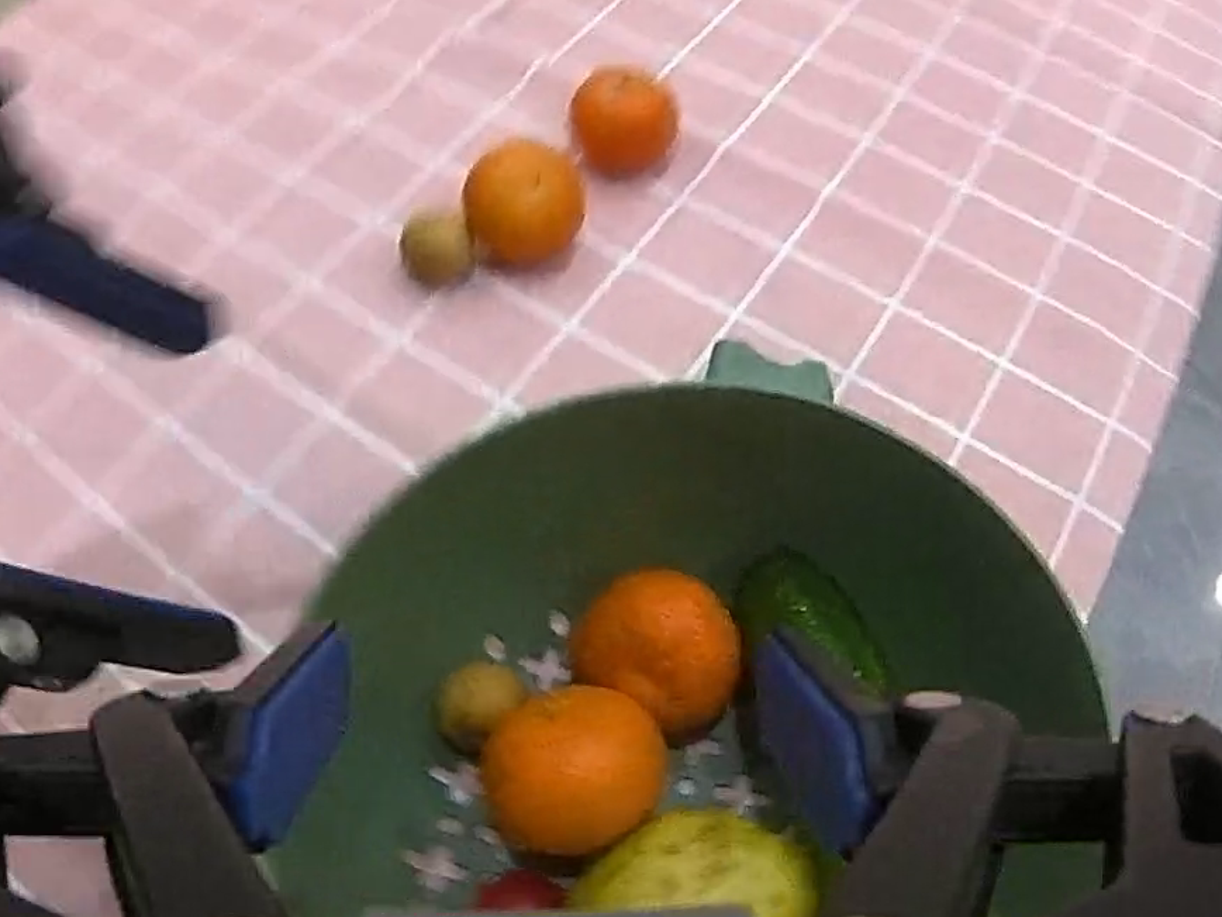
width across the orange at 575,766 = 0.046 m
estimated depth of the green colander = 0.281 m
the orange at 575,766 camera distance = 0.245 m
